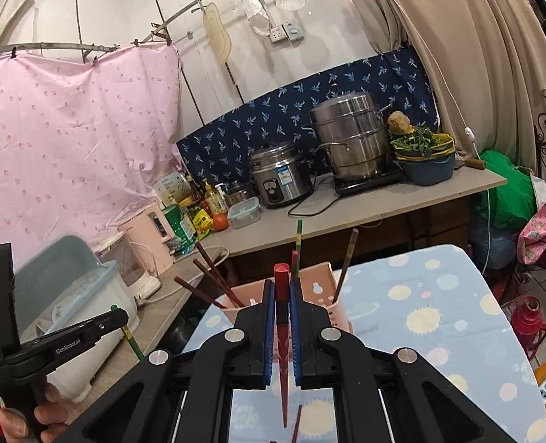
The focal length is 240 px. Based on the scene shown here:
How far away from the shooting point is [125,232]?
73.2 centimetres

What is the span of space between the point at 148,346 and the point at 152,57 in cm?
143.2

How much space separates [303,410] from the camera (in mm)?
286

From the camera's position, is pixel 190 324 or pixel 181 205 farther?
pixel 181 205

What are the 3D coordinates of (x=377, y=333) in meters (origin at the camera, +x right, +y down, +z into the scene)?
(0.178, 0.194, 0.365)

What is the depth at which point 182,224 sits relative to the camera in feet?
3.332

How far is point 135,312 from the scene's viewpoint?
56.7cm

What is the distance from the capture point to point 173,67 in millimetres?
1201

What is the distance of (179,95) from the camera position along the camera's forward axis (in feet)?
4.312

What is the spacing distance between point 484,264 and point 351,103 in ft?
2.992

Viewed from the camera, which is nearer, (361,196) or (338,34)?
(361,196)

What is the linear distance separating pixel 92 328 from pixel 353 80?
51.17 inches

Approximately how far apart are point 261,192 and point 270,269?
0.346 metres

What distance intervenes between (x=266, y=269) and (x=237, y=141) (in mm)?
723

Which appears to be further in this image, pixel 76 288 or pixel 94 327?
pixel 76 288

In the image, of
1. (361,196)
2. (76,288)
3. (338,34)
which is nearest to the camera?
(76,288)

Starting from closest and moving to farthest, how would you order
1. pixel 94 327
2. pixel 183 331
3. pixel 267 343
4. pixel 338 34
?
pixel 267 343, pixel 94 327, pixel 183 331, pixel 338 34

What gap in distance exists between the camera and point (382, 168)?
0.873 metres

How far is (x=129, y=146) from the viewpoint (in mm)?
1049

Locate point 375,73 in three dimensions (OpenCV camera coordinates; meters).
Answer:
(0.499, -0.746, 0.985)

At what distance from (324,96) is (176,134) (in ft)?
2.958

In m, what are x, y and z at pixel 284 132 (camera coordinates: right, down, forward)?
(0.059, -0.465, 1.224)

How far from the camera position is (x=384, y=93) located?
1.019 m
